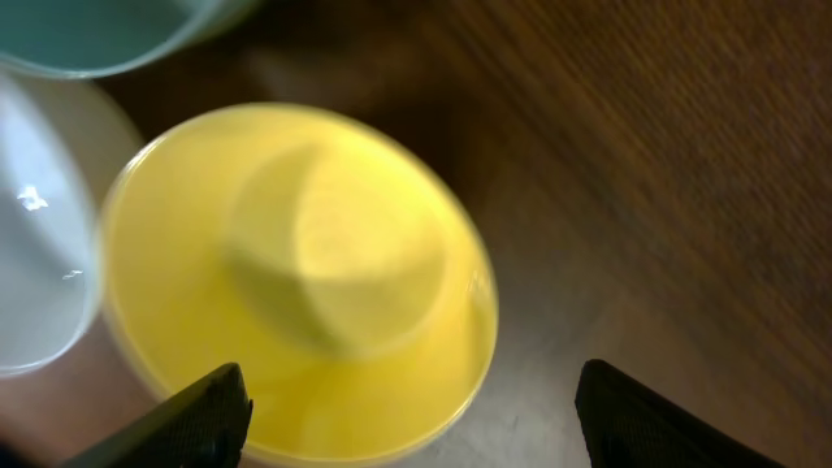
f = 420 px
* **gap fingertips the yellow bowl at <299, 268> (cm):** 8.9
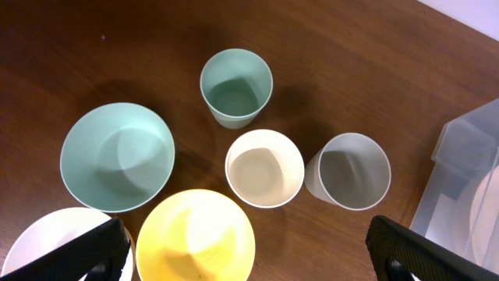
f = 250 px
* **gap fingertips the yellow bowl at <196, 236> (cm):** 23.2
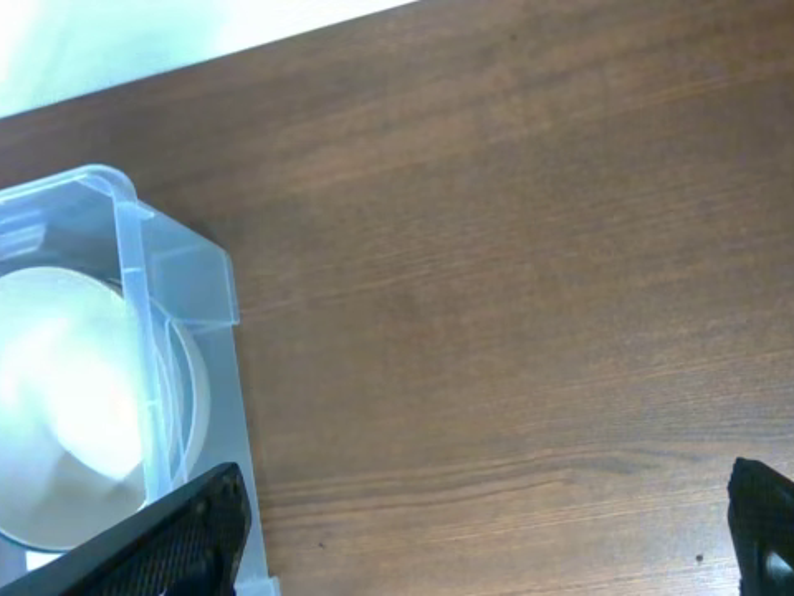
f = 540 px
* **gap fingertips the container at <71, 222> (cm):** 41.4
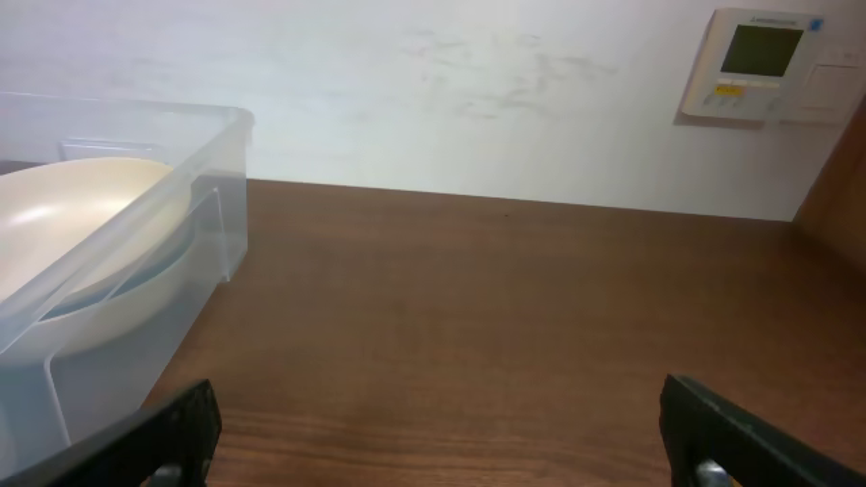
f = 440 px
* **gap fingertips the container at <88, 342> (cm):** 20.5
